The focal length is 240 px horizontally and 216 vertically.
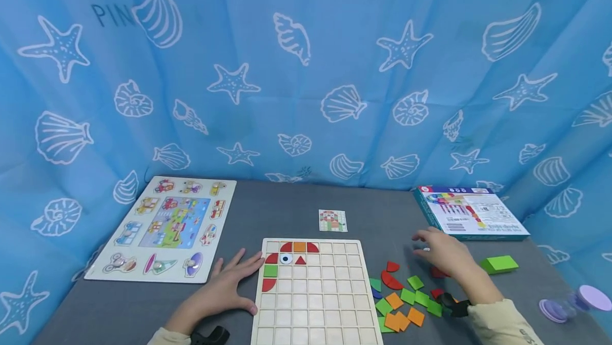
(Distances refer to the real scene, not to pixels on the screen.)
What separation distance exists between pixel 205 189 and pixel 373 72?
0.514 meters

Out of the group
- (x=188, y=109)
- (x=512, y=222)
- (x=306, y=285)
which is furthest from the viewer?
(x=512, y=222)

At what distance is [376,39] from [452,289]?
552 mm

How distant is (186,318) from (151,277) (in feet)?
0.541

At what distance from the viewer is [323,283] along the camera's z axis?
486 mm

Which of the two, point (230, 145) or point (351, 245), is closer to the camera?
point (351, 245)

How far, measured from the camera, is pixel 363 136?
1.937 feet

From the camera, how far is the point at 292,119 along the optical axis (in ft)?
1.840

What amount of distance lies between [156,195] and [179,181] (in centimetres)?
6.8

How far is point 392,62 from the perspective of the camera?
44.8cm

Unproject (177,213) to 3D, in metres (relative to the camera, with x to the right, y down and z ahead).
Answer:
(-0.314, 0.110, 0.594)

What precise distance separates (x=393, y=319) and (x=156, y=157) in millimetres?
689

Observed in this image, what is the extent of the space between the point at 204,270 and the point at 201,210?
17.1 cm

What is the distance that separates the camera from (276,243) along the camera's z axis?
544 mm

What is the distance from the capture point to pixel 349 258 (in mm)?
527

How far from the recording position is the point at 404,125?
55.6cm

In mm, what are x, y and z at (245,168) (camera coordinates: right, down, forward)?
(-170, -14, 683)

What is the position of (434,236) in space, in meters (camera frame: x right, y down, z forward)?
(0.247, 0.136, 0.469)

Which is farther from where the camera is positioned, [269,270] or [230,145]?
[230,145]

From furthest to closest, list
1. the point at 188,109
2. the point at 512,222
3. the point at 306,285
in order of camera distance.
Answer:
the point at 512,222 > the point at 188,109 > the point at 306,285

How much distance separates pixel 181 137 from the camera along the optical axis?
610mm

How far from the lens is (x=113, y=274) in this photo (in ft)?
1.540

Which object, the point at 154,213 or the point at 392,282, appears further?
the point at 154,213
